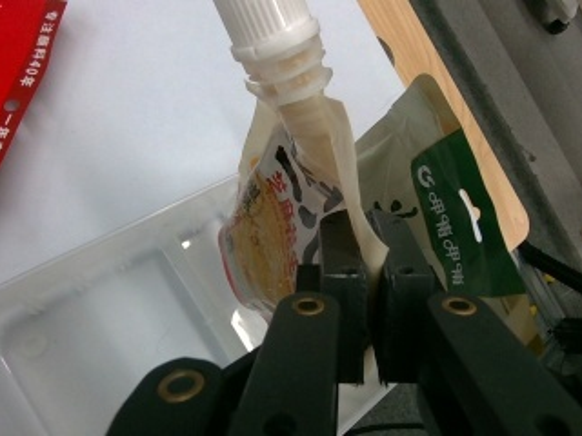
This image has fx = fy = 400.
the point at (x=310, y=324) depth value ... 65 millimeters
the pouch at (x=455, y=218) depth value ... 179 millimeters
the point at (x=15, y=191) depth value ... 250 millimeters
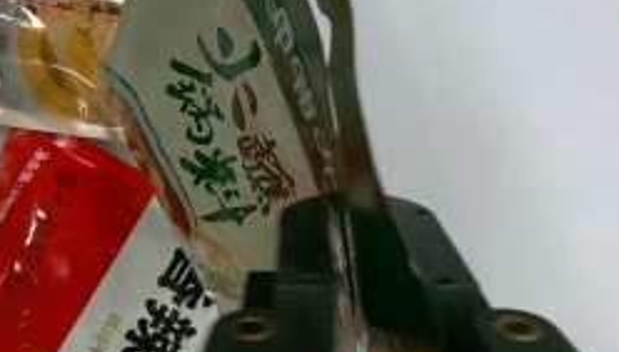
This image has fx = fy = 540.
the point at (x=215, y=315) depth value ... 240 millimeters
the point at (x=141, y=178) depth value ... 249 millimeters
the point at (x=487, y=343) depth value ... 62 millimeters
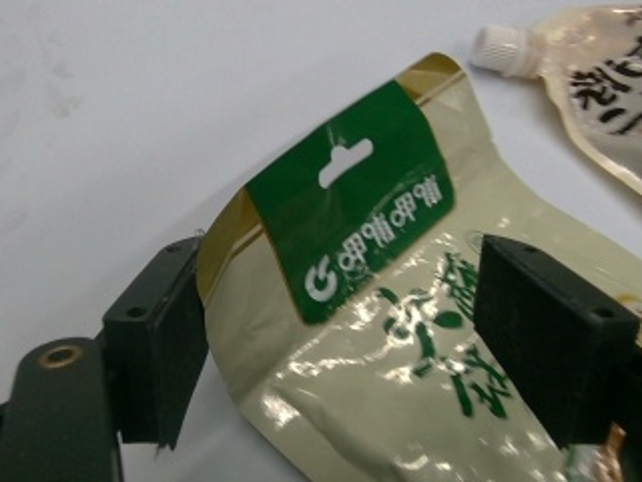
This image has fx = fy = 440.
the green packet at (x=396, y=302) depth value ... 142 millimeters
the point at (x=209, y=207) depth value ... 155 millimeters
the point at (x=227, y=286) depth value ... 93 millimeters
